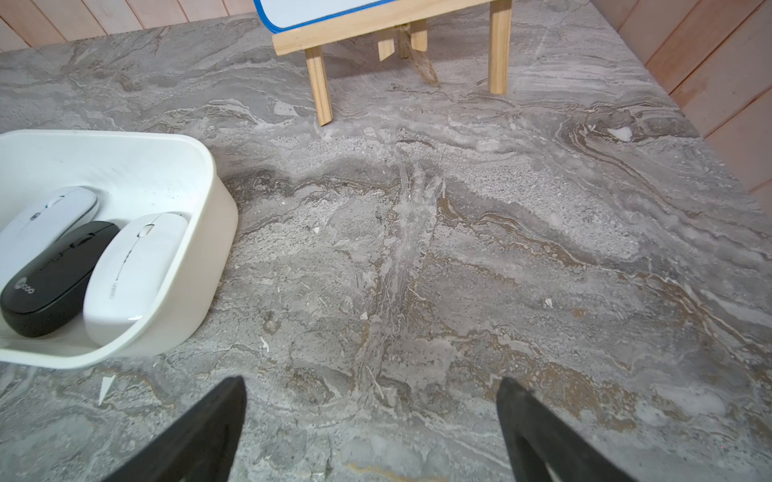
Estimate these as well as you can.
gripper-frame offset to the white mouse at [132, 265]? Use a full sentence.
Using the gripper's own axes, the move from the fingertips to the white mouse at [132, 265] is 0.190 m to the left, 0.026 m down and 0.118 m forward.
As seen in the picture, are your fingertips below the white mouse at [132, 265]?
Yes.
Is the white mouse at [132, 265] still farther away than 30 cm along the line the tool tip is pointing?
no
